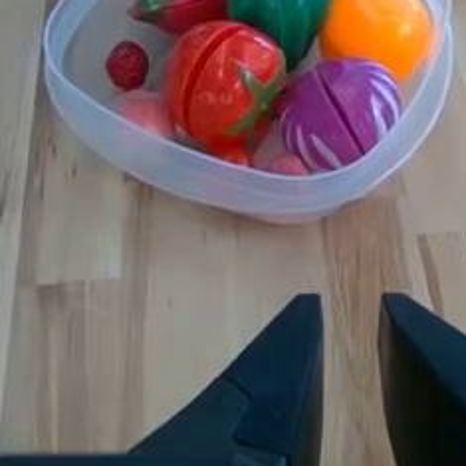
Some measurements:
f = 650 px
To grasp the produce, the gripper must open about two inches.
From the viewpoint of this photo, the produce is eleven inches away.
